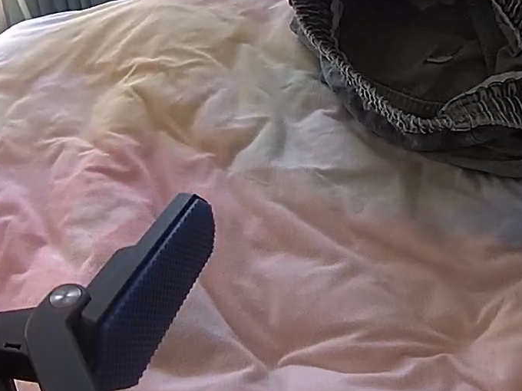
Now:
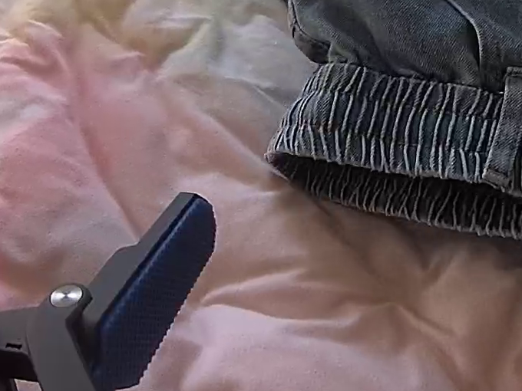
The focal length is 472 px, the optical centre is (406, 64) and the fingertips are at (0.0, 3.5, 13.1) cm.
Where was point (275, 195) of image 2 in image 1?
[337, 268]
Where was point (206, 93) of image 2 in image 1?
[272, 183]
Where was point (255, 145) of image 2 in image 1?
[318, 223]
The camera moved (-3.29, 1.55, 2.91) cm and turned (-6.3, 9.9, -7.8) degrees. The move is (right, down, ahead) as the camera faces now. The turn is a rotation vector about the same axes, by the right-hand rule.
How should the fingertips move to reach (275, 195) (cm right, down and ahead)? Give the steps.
In image 1: (337, 268)
Lens distortion: large, but it mostly cancels out here
With the camera's turn undone = (337, 268) rotated by (6.3, -9.9, 7.8) degrees = (231, 200)
Parallax in x = 231 − 275 = -44 px
Pixels from centre = 231 − 406 = -175 px
Depth = (focal length × move right − pixels from centre × move ahead) ÷ parallax = (472 × (-3.29) − (-175) × 2.91) ÷ (-44) = (-1552.88 − (-509.25)) ÷ (-44) = -1043.63 ÷ (-44) = 23.7 cm
Right of the camera ≈ -7.0 cm
Down from the camera ≈ 6.9 cm
From the fingertips = (right, down, depth) − fingertips = (-7.0, 6.9, 23.7) − (0.0, 3.5, 13.1) = (-7.0, 3.4, 10.6) cm
Between the fingers? no
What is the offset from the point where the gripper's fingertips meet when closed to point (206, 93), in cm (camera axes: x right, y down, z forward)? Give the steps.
In image 1: (272, 183)
Lens distortion: too large to triangulate
Estimated depth ≈ 27.7 cm
Right of the camera ≈ -12.6 cm
Down from the camera ≈ 1.8 cm
From the fingertips = (right, down, depth) − fingertips = (-12.6, 1.8, 27.7) − (0.0, 3.5, 13.1) = (-12.6, -1.7, 14.6) cm
Between the fingers? no
